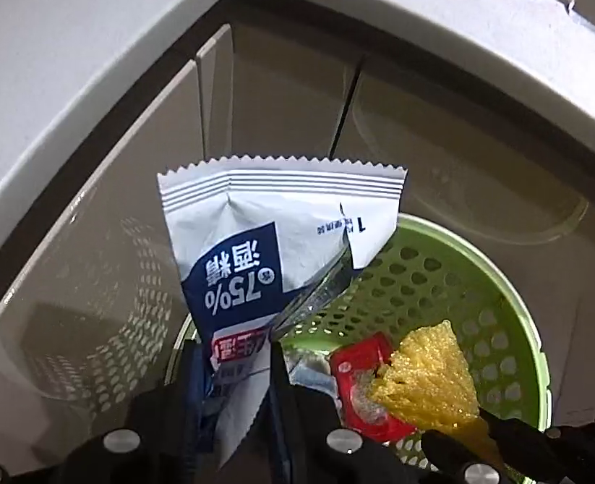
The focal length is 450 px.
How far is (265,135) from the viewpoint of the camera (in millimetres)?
320

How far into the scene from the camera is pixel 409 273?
351 millimetres

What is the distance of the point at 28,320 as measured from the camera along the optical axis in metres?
0.174

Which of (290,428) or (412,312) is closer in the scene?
(290,428)

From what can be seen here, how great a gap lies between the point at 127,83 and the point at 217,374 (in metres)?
0.117

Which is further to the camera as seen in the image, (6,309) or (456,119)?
(456,119)

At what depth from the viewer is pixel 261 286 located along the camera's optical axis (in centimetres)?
10.8

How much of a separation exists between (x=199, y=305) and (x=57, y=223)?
0.105 meters

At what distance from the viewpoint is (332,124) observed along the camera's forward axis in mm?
282

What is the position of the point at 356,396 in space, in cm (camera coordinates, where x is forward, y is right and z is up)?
(48.0, 7.0, -17.3)

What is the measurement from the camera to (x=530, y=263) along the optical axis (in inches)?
11.85

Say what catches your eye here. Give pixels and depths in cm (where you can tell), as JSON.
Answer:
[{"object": "green perforated basket", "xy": [511, 317], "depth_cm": 29.8}, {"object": "net", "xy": [428, 383]}]

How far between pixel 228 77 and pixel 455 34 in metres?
0.152

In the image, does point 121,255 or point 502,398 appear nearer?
point 121,255

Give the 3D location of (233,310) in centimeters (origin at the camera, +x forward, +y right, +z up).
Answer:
(10.8, -1.6, -1.7)

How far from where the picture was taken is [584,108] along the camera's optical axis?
173mm

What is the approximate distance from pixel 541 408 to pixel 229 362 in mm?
263

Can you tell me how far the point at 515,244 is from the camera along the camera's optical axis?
11.63 inches
